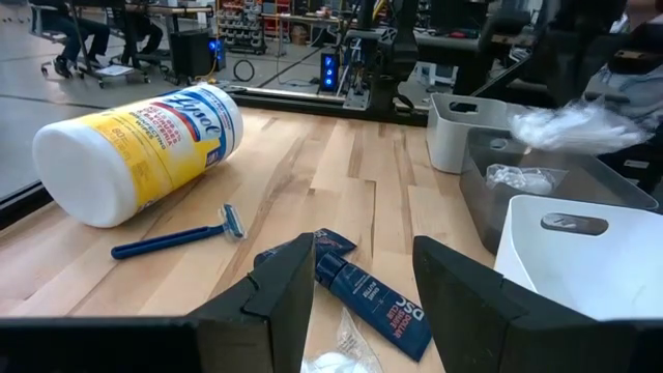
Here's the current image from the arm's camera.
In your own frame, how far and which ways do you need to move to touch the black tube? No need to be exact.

right 2 centimetres / down 12 centimetres / forward 12 centimetres

